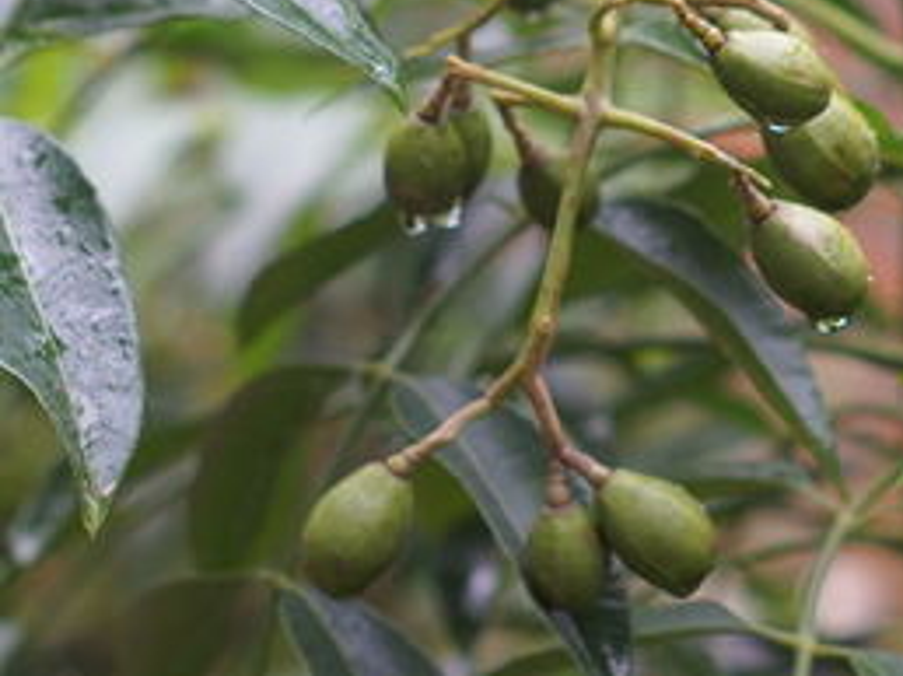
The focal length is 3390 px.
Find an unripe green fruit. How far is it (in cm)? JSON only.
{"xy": [358, 530], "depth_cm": 70.6}
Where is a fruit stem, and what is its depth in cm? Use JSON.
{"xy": [495, 1], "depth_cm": 74.4}
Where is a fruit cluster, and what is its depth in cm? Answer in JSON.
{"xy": [775, 236], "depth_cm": 70.9}
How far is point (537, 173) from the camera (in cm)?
75.8
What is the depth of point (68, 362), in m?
0.671
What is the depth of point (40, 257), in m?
0.690
